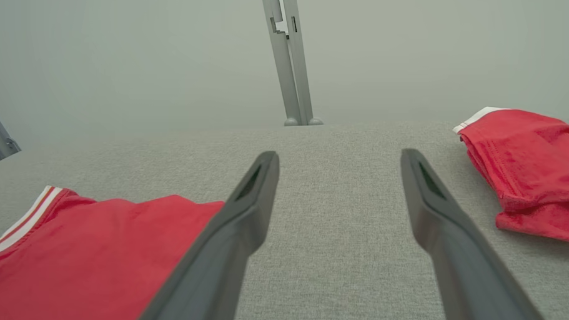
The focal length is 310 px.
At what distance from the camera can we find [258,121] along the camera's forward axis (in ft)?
2.855

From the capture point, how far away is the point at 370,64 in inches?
27.50

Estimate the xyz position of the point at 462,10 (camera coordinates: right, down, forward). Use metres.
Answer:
(0.373, -0.313, 0.582)

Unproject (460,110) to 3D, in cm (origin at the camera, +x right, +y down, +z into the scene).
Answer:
(42.9, -11.8, 70.1)

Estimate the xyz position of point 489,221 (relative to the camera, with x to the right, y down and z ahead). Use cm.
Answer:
(19.1, 5.9, 27.0)

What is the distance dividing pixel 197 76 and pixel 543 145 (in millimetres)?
779

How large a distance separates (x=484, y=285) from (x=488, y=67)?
0.745m

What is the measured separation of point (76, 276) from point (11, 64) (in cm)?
100.0

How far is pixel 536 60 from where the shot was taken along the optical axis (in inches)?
23.31

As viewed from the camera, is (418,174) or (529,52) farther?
(529,52)

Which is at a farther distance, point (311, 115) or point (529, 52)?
point (311, 115)

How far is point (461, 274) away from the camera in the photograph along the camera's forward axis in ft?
0.211

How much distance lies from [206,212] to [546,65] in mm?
755

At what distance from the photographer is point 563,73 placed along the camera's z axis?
59.1 cm

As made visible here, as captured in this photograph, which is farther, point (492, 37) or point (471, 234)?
point (492, 37)

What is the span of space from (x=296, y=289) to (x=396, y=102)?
59.7 centimetres

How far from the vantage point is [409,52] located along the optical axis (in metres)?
0.659

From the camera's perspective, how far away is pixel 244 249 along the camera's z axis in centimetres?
8.4

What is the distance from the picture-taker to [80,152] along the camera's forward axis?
0.575m

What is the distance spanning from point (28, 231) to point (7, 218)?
13.6 centimetres

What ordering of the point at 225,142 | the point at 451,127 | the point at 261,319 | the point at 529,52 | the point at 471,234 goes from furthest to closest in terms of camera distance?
the point at 529,52, the point at 225,142, the point at 451,127, the point at 261,319, the point at 471,234

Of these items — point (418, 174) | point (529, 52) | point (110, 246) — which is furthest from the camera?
point (529, 52)

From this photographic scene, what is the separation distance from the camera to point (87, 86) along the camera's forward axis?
3.107 ft
